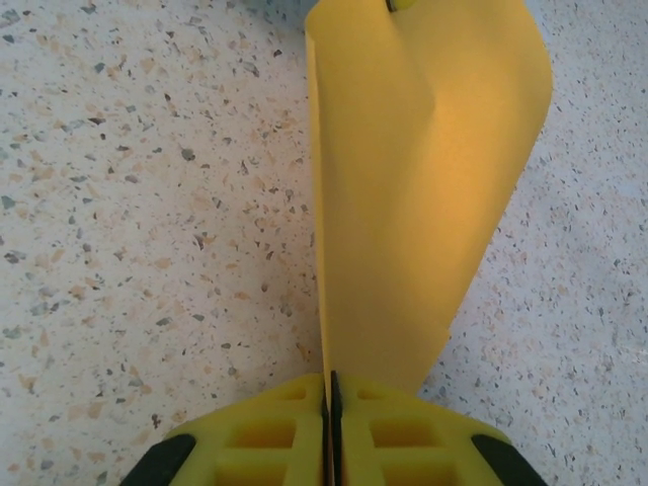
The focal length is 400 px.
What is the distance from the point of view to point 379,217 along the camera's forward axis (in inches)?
4.53

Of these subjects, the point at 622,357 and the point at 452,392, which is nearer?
the point at 452,392

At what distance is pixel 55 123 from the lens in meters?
0.095

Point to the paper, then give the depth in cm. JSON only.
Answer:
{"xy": [415, 192], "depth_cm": 12.0}

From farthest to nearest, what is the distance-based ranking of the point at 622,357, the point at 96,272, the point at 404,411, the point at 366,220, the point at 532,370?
the point at 622,357 > the point at 532,370 > the point at 366,220 > the point at 96,272 > the point at 404,411

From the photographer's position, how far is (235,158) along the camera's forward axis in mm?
114

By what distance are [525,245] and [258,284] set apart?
0.115 metres

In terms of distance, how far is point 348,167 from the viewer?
0.112 meters

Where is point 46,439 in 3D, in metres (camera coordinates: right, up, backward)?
(-0.057, -0.040, -0.081)

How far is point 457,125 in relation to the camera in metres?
0.128

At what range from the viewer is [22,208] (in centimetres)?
8.8

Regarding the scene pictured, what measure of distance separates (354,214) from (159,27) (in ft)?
0.254

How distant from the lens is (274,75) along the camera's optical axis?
0.414ft

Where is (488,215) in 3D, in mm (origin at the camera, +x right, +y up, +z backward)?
(56, 11, -135)

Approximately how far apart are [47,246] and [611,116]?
0.271 meters

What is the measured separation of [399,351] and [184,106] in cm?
9.4

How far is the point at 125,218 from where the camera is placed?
9.7cm
